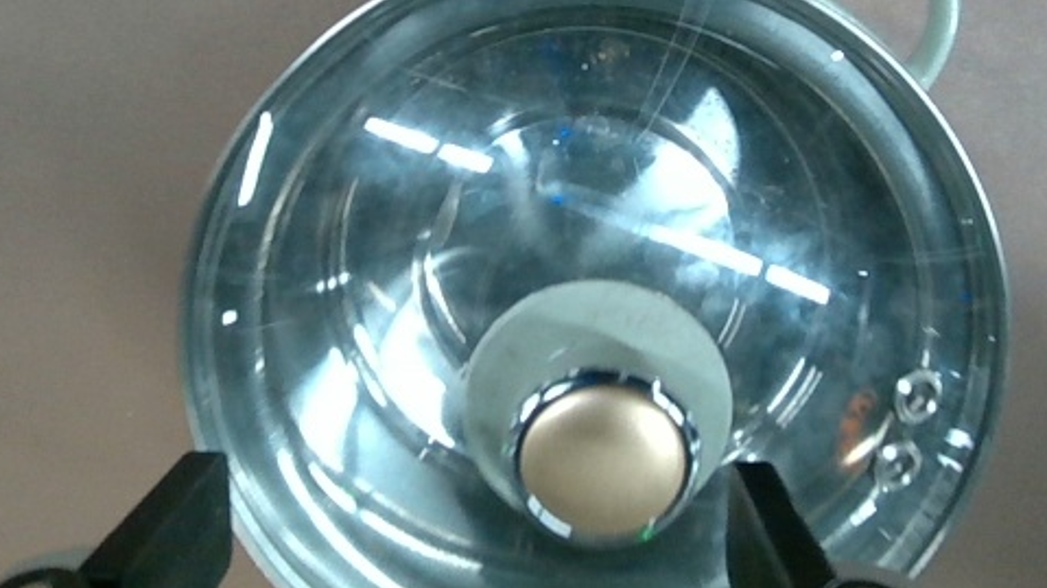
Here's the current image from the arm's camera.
(1) Rotate this image 180 degrees: would the lid then appear lower than the coppery knob?
Solution: yes
(2) If a banner gradually covered the image from the top down, which of the lid or the coppery knob would be hidden first?
Solution: the lid
